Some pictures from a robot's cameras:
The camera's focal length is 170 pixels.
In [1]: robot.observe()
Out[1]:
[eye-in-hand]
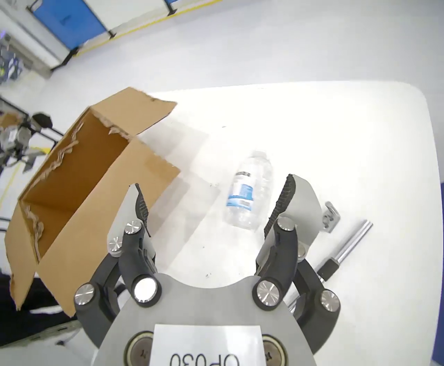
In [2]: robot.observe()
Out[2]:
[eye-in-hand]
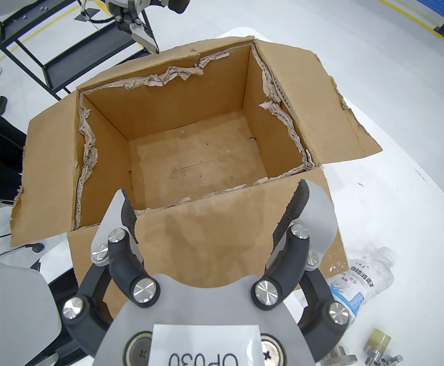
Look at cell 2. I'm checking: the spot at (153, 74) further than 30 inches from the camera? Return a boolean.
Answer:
False
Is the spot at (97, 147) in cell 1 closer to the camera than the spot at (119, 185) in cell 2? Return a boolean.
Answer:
False
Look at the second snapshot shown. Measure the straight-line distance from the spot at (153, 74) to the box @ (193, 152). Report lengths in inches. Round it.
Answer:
~7 inches
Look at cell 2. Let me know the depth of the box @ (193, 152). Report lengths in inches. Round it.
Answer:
~15 inches
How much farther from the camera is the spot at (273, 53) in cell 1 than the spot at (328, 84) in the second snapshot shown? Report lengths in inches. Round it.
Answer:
43 inches
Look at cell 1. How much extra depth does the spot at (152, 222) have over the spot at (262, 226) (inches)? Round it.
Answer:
~4 inches
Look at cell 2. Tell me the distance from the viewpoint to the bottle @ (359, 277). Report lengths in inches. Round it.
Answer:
~9 inches
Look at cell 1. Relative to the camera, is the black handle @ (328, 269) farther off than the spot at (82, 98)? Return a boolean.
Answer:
False
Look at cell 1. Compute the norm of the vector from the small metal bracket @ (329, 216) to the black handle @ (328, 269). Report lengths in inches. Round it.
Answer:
~3 inches
